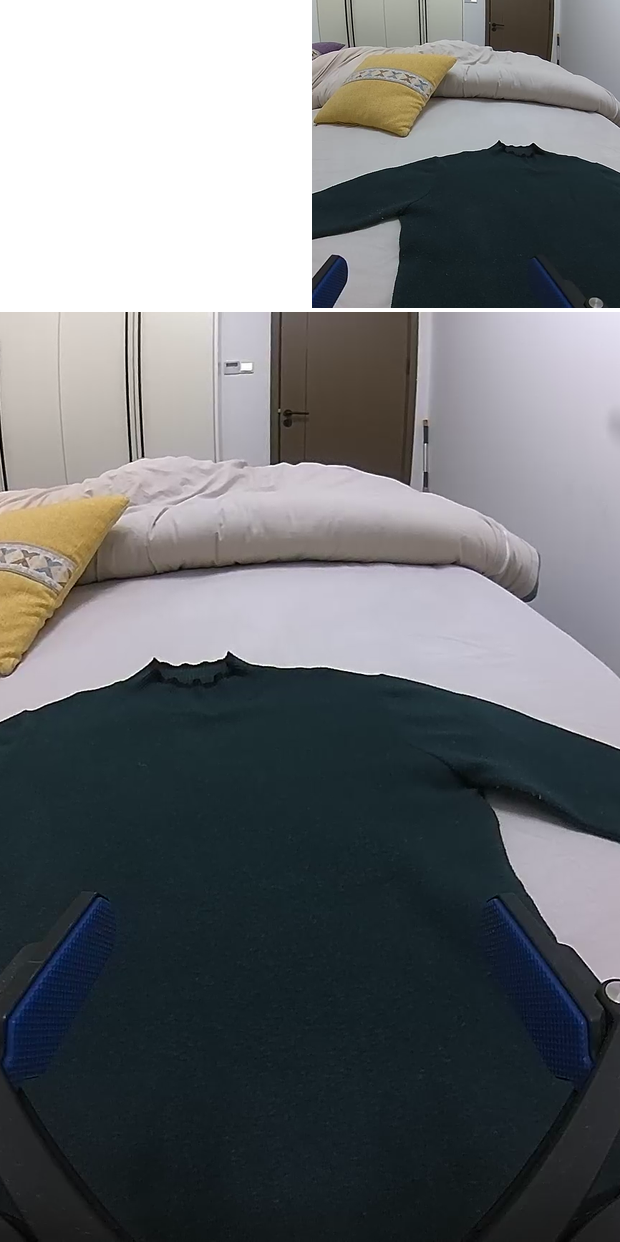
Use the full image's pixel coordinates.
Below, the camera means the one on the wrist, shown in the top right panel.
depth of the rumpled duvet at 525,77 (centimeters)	83
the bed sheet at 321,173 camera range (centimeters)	41
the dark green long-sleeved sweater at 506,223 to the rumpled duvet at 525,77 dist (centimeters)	69
